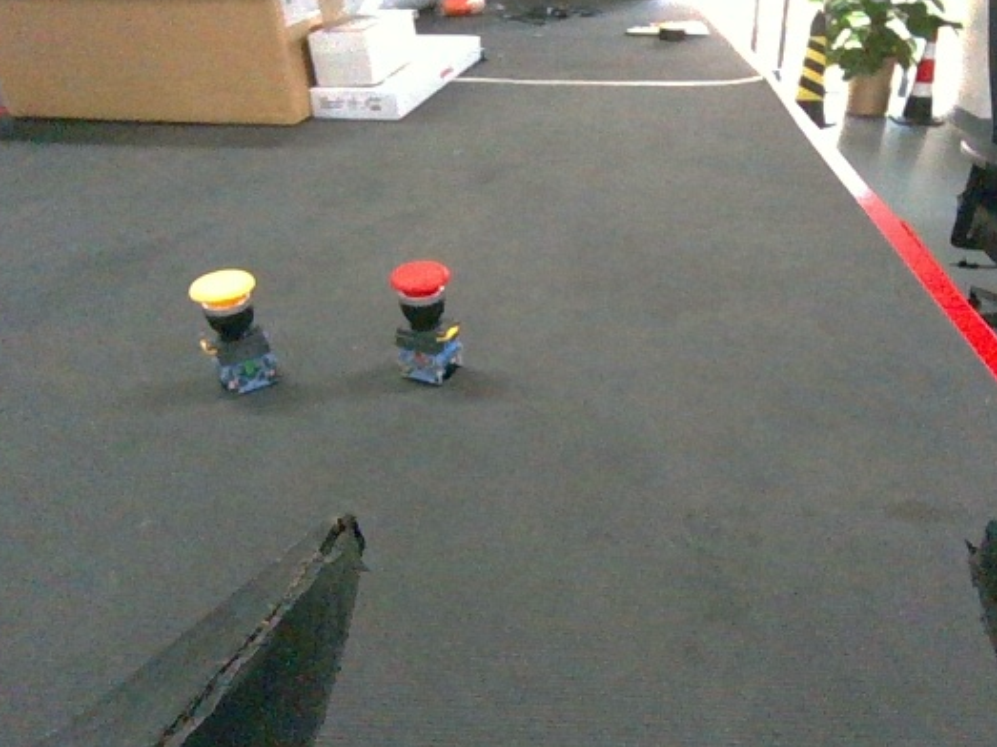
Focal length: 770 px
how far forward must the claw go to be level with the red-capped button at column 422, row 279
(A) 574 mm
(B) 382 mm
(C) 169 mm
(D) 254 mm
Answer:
B
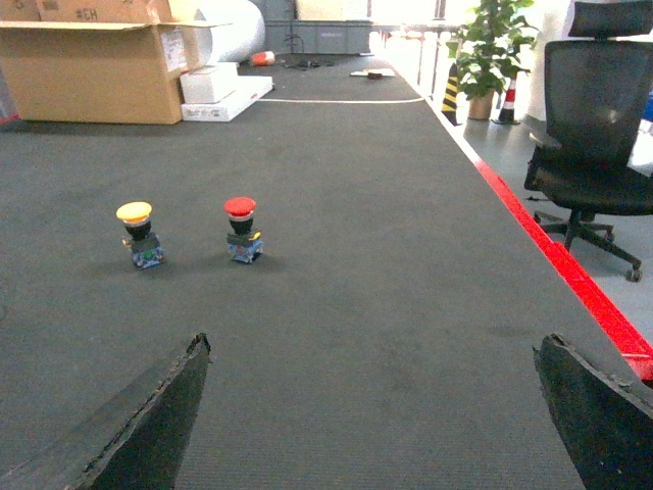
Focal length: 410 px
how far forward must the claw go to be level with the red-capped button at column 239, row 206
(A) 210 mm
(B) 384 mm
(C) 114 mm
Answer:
B
